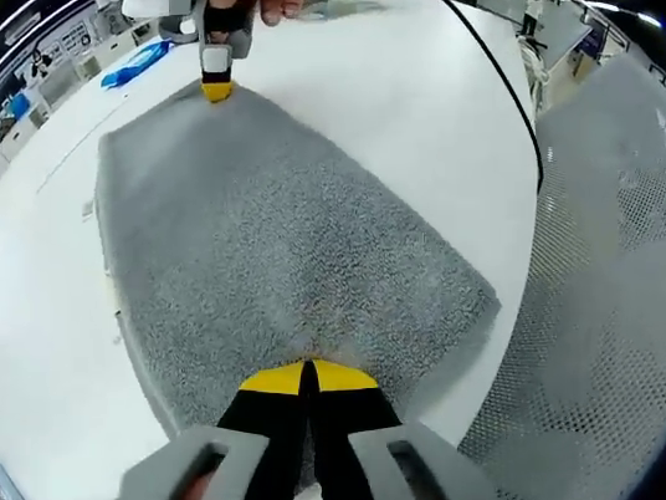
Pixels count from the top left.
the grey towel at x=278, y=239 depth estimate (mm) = 147
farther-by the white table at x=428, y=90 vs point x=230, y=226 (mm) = 92
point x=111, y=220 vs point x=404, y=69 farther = point x=404, y=69
